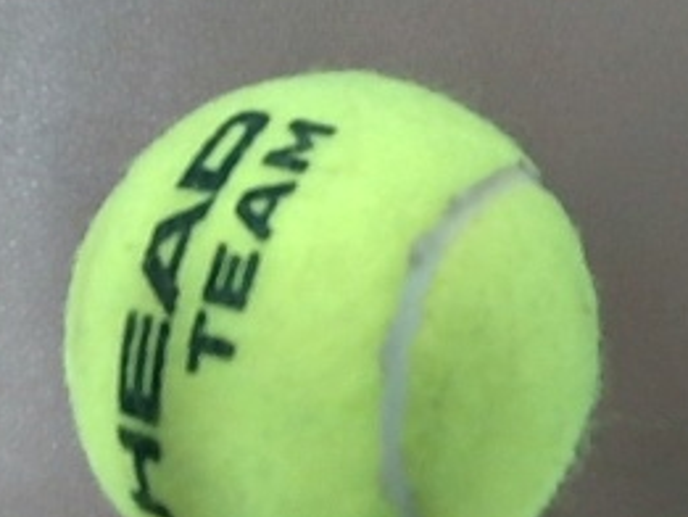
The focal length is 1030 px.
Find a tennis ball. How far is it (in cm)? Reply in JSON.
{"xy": [333, 315], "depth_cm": 10.2}
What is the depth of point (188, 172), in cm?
11.1
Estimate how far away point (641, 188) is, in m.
0.158
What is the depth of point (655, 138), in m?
0.158
